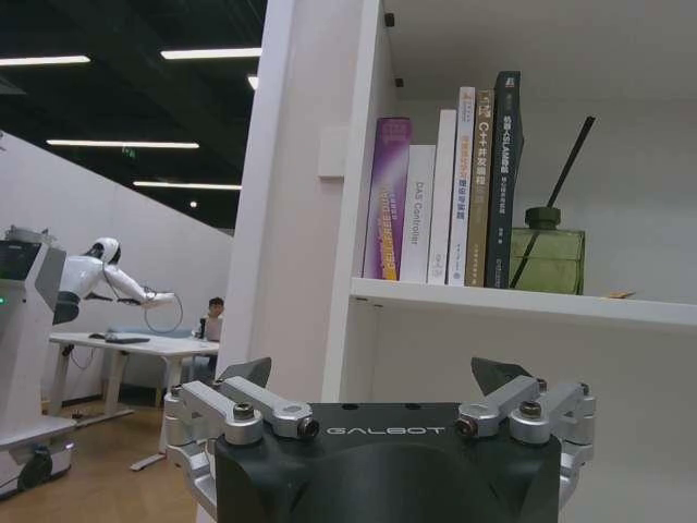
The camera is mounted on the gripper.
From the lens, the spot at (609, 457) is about 572mm away.
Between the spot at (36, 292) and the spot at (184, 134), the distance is 4395mm.
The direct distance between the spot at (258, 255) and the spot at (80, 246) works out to 3737mm.
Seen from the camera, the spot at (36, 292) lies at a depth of 2111mm.
